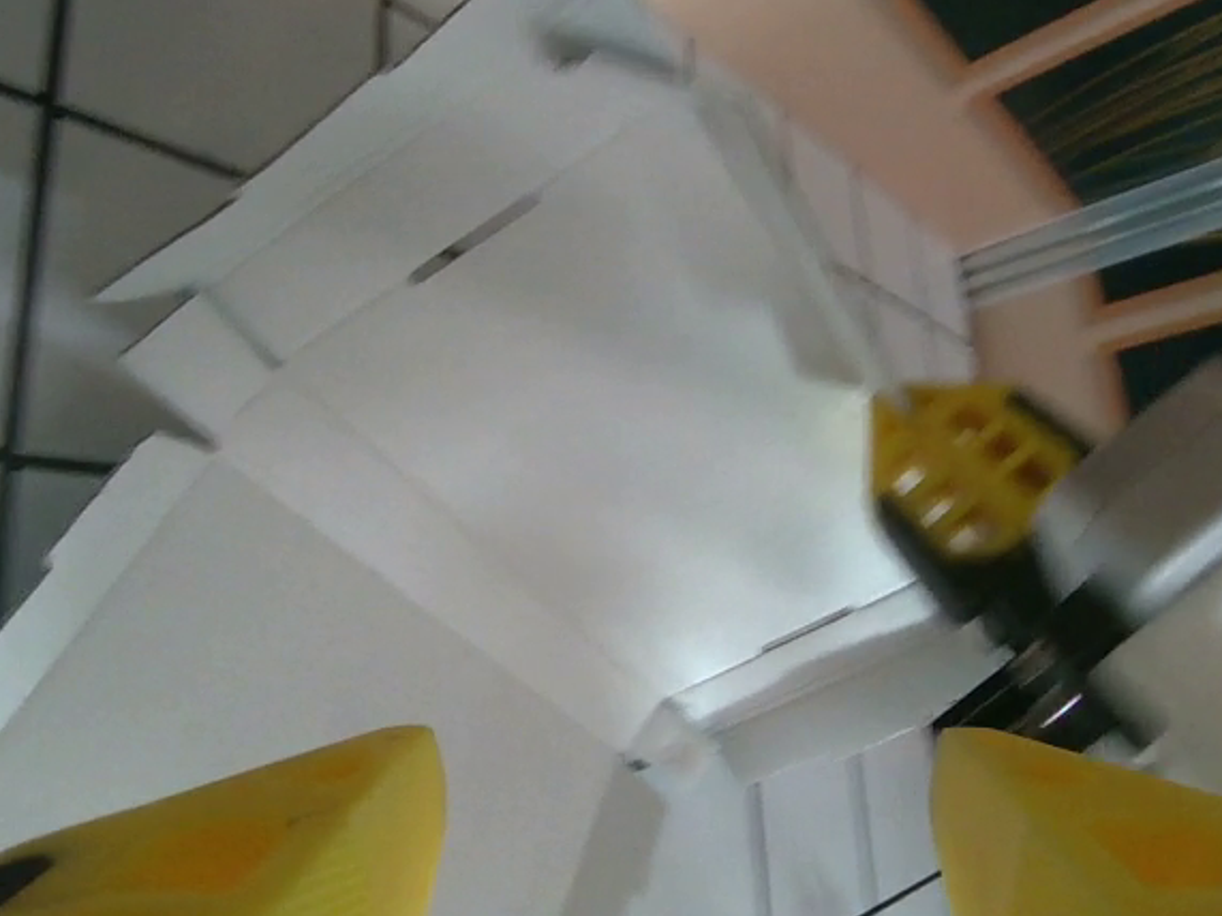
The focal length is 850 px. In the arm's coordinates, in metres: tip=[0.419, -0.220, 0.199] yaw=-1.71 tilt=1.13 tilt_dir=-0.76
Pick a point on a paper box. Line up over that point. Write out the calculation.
Paper box: at (551, 414)
Spot straight below the gripper: (87, 774)
Gap right in the picture ≈ 0.078 m
Gap up in the picture ≈ 0.101 m
Picture right, in the arm's axes = (cos(yaw), sin(yaw)) = (cos(-1.71), sin(-1.71)) = (-0.139, -0.990)
Picture up, in the arm's axes = (-sin(yaw), cos(yaw)) = (0.990, -0.139)
Move = gap right × picture right + gap up × picture up = 0.078 × (-0.139, -0.990) + 0.101 × (0.990, -0.139) = (0.089, -0.091) m
Target = tip + move = (0.419, -0.220) + (0.089, -0.091) = (0.508, -0.311) m
Distance to move = √(0.089² + (-0.091)²) = 0.127 m
Lined up before the move (within 0.02 m)? 0.127 ≥ 0.02, so no
